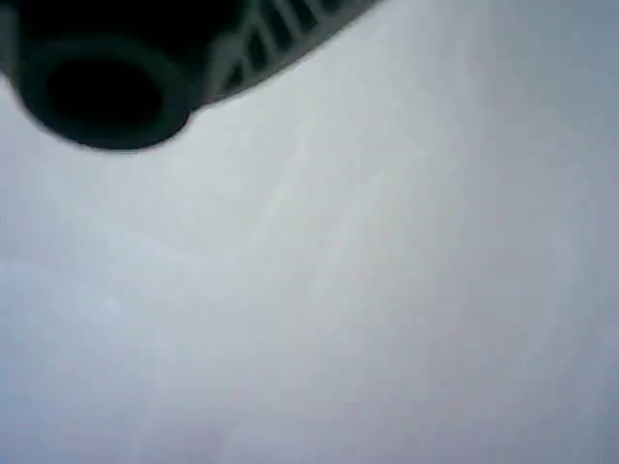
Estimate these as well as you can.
In camera coordinates, the point at (280, 101) has a depth of 21.6 cm.
The range from the camera to the point at (321, 68) is 21.4 cm.
The point at (280, 101) lies at a distance from the point at (321, 68) of about 2.6 cm.
